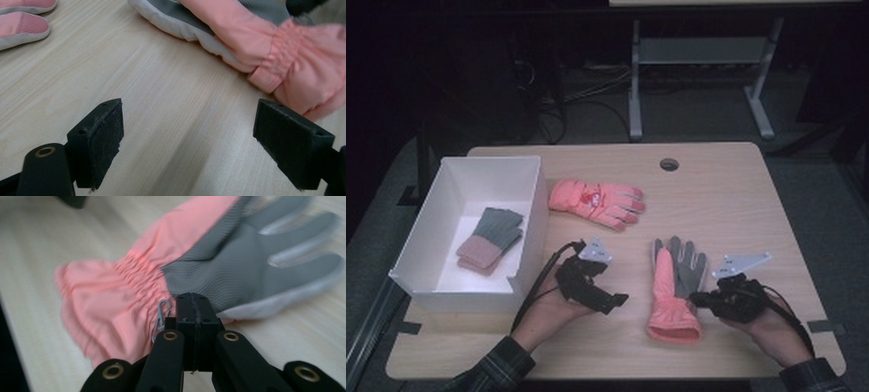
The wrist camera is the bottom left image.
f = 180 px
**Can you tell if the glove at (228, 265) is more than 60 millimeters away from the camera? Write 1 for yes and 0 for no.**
1

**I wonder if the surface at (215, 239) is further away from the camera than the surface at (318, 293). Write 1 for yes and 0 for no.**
1

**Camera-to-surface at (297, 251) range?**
164 millimeters

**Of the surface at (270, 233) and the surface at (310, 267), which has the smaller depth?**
the surface at (310, 267)

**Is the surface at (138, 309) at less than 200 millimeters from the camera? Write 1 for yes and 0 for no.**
1

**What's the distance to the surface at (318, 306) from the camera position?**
128 millimeters

